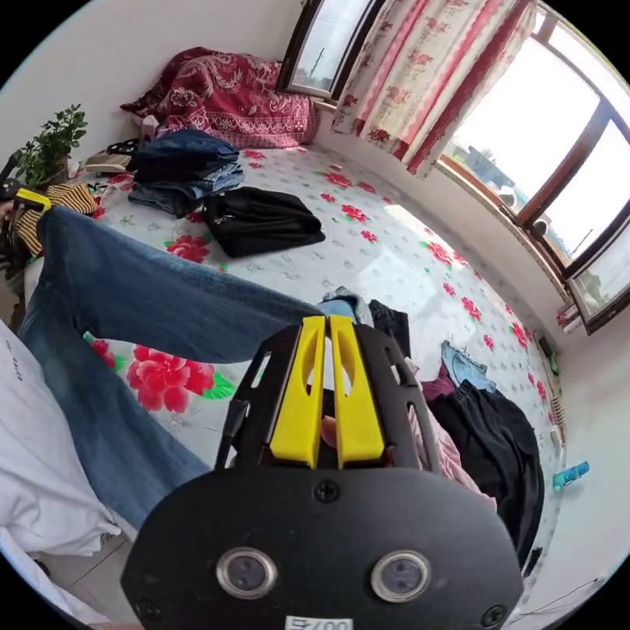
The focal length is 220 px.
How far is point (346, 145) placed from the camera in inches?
57.86

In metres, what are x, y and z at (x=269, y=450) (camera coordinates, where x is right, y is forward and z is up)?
(-0.015, 0.060, -0.043)

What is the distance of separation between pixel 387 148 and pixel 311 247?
3.543 feet

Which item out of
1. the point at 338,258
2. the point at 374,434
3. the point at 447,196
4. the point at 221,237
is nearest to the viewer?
the point at 374,434

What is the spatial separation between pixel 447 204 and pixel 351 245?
98.2 centimetres

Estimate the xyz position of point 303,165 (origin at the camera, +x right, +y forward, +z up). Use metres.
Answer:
(-0.080, 1.254, 0.994)

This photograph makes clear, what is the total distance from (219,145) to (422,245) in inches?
44.22

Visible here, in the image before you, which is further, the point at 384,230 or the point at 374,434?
the point at 384,230

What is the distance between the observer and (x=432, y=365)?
0.702 metres

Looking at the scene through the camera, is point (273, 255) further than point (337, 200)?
No

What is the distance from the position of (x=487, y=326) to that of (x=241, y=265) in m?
1.230

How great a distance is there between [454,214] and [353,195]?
0.764m

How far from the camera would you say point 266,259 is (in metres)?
0.729

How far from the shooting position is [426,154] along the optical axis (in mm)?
1071

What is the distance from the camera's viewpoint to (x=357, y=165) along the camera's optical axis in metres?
1.491

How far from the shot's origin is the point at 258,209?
0.666m

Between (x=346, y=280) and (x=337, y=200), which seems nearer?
(x=346, y=280)

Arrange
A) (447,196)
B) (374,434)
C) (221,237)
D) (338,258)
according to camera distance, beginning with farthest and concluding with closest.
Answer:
(447,196) > (338,258) > (221,237) > (374,434)

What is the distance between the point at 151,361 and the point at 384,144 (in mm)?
1722

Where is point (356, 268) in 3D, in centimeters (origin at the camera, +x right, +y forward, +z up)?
(16.6, 84.3, 18.5)

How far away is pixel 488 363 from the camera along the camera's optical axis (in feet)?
2.656

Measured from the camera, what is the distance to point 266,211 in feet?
2.220

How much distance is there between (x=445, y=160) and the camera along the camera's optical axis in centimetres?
110.0
